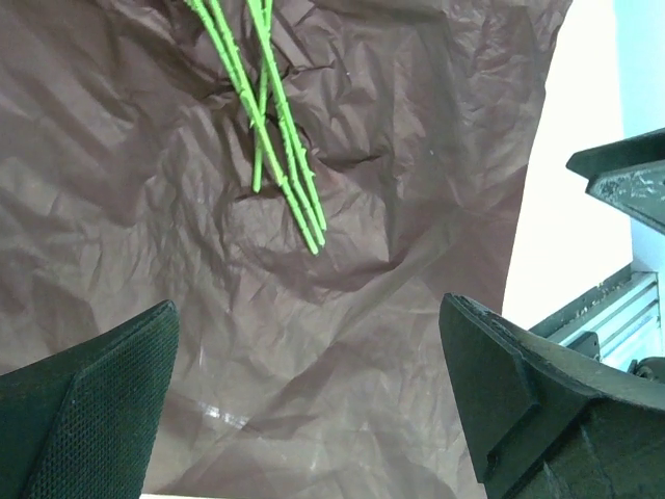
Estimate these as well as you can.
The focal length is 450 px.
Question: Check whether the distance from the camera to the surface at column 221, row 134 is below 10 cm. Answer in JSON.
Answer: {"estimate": false}

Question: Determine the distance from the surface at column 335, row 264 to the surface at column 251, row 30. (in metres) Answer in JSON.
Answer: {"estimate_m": 0.173}

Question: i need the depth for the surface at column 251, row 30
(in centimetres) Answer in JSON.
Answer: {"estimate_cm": 29.3}

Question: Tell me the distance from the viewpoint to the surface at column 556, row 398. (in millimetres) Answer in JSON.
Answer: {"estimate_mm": 83}

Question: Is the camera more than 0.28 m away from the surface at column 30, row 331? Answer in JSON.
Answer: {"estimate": false}

